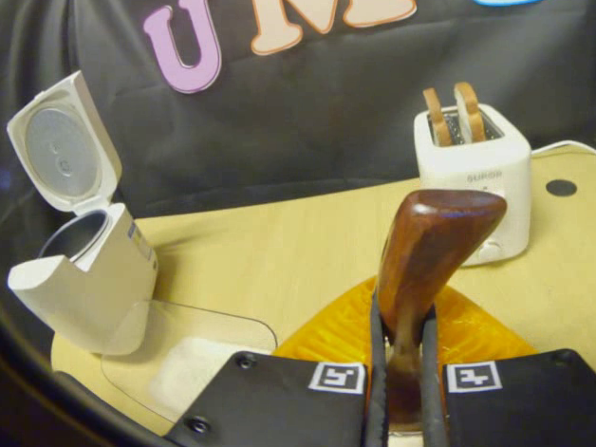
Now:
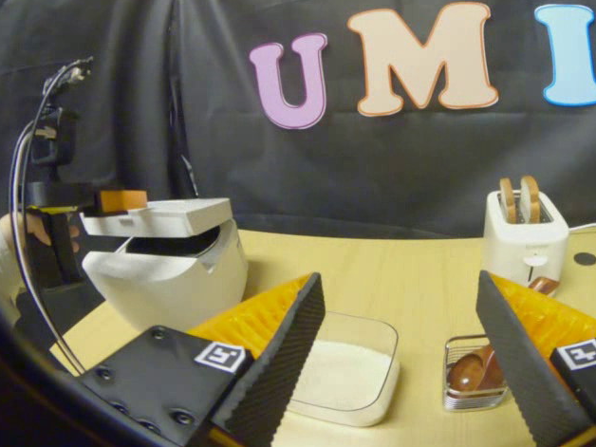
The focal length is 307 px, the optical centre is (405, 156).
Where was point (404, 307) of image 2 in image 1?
[332, 283]
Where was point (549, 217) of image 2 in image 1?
[497, 132]
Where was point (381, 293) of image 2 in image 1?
[304, 267]
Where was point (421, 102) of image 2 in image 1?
[324, 26]
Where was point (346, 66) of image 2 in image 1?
[234, 8]
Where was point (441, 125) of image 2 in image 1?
[354, 49]
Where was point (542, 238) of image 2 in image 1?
[491, 162]
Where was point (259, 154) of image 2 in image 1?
[170, 128]
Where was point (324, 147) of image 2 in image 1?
[231, 104]
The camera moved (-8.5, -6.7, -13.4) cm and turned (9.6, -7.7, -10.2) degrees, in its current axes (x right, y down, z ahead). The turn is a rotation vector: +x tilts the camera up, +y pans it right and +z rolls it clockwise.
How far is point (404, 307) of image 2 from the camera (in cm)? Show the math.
In image 1: (332, 283)
Lens distortion: too large to triangulate
Estimated depth: about 47.6 cm
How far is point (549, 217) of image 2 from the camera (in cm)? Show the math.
In image 1: (497, 132)
Lens distortion: too large to triangulate
Estimated depth: about 46.9 cm
